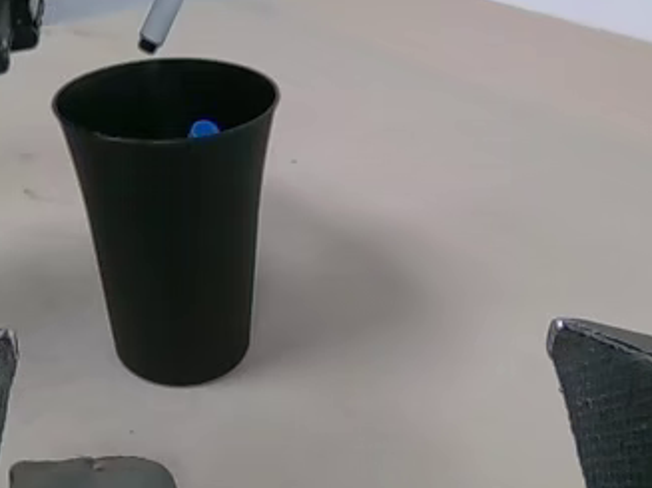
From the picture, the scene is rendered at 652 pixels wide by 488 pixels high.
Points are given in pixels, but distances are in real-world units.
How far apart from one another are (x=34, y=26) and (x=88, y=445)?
150mm

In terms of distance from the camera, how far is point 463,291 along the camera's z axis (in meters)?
0.377

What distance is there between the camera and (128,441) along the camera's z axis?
0.281m

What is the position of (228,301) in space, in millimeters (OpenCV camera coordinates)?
(-38, 22, 299)

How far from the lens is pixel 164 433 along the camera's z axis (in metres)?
0.286

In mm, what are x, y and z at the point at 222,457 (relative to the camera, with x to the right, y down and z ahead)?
(-38, 77, 277)

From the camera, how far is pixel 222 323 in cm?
30.2

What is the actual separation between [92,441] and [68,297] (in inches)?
3.85

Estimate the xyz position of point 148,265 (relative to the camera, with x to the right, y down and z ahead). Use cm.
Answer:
(-6.4, 0.8, 27.6)

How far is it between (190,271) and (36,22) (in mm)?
100

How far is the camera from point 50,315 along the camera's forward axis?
34.4cm

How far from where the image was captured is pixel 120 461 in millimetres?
233

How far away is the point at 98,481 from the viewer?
8.84 inches

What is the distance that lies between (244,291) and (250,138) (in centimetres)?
6.8

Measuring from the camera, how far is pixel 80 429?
28.6 centimetres

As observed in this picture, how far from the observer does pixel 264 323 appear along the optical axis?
347 mm
